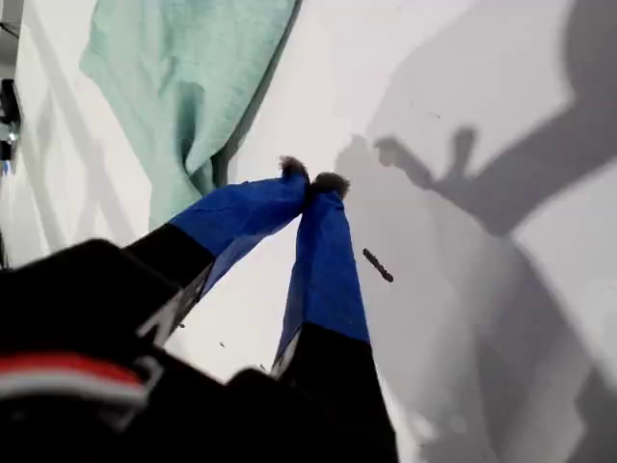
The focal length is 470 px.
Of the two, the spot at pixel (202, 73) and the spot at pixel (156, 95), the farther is the spot at pixel (156, 95).
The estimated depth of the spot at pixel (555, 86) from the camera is 145 millimeters.
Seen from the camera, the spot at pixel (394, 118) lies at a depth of 187 millimeters.
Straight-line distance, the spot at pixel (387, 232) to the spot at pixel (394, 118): 46 millimeters.
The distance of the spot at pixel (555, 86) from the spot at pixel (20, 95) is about 592 millimeters.
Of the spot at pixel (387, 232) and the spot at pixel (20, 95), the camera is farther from the spot at pixel (20, 95).
